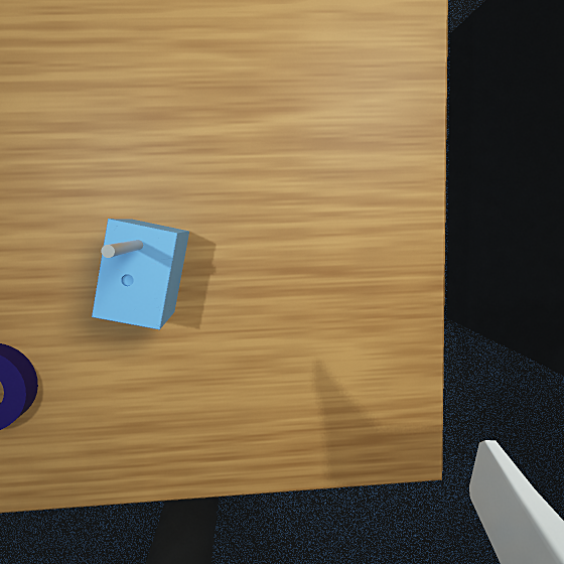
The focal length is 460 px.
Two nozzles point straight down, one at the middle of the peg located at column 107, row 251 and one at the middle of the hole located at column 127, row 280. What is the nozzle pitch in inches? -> 1
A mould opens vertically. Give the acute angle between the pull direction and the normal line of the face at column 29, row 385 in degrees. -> 88
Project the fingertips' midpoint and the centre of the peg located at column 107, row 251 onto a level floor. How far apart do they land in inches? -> 3
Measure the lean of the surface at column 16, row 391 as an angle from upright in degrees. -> 90
